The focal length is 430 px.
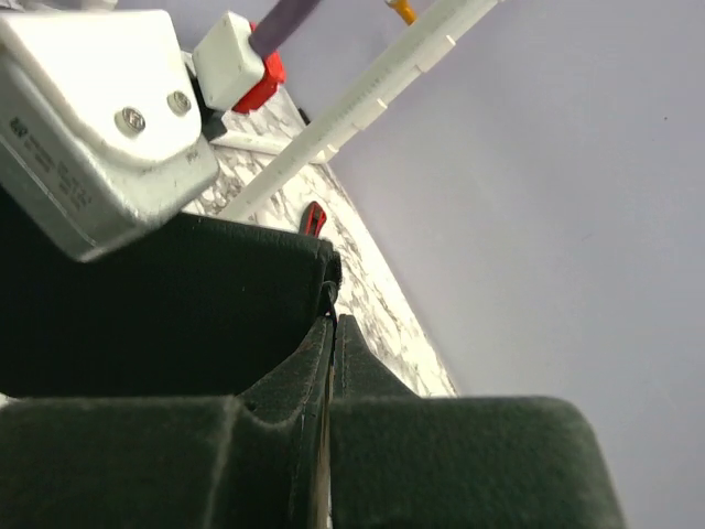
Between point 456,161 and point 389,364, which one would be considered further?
point 456,161

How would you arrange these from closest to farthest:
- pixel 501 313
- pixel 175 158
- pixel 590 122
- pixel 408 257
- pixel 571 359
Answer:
pixel 175 158 < pixel 590 122 < pixel 571 359 < pixel 501 313 < pixel 408 257

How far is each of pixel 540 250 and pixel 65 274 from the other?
0.70 meters

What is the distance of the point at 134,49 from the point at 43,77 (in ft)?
0.07

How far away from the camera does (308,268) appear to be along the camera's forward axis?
0.415 ft

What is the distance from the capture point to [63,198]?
0.10m

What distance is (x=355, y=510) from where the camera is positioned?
2.9 centimetres

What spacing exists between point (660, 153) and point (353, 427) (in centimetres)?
73.2

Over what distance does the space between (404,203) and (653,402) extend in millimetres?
516

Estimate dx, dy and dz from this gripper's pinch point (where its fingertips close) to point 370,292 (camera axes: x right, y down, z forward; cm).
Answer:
(3.3, 2.5, 61.1)

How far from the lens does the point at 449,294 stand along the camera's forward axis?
0.80 m

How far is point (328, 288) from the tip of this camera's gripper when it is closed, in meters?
0.02

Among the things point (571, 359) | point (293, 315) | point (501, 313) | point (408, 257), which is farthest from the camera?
point (408, 257)

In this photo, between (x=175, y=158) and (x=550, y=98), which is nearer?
(x=175, y=158)

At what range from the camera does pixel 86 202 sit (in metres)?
0.09

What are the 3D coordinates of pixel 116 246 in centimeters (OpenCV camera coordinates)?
(-5.6, -0.5, 10.1)

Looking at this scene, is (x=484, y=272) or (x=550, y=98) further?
(x=484, y=272)

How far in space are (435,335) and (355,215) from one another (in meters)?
0.28

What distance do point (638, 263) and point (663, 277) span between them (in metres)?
0.04

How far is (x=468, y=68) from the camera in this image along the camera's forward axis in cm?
72.7

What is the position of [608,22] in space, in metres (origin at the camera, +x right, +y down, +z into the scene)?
(0.364, -0.351, 0.614)

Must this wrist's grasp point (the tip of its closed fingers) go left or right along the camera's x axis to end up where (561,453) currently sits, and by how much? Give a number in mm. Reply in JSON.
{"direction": "right", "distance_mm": 21}

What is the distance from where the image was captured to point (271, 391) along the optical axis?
0.268 feet

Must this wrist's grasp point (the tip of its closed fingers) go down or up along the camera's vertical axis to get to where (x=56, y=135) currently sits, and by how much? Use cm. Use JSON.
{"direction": "up", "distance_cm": 4.7}

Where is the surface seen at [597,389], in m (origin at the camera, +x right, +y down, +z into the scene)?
(0.388, 0.196, 0.686)

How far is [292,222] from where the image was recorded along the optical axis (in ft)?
2.29

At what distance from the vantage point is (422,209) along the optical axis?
0.81m
